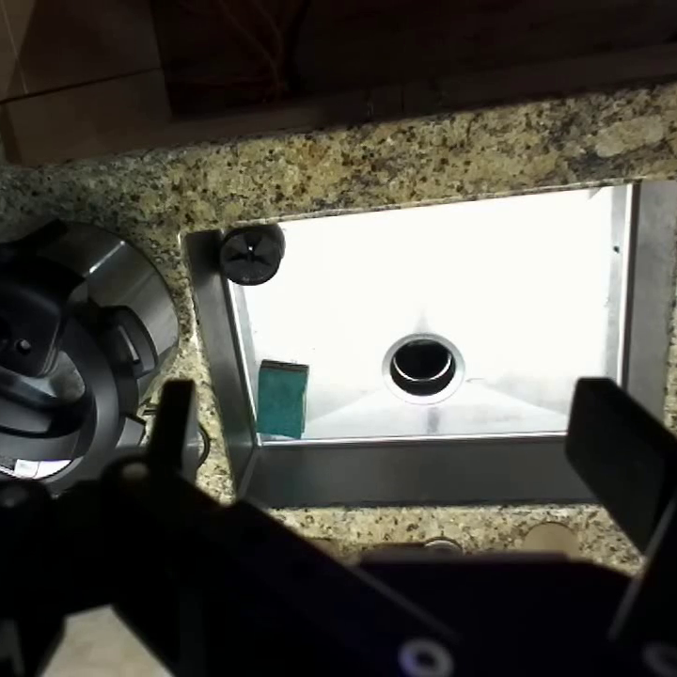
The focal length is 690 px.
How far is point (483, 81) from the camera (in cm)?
68.0
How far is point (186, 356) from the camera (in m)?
0.87
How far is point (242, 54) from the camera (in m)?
0.73
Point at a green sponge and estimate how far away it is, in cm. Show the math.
Position in the image: (283, 400)
Edge pixels: (279, 435), (284, 362)
Apparent size = sqrt((284 - 279)^2 + (435 - 362)^2) = 73 px
True size ≈ 11.3 cm
Depth = focal length * true size / apparent size = 690 * 11.3 / 73 = 106.8 cm
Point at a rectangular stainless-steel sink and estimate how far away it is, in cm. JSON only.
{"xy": [655, 281], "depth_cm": 78.5}
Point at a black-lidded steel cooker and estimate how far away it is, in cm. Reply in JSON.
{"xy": [29, 366], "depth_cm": 59.7}
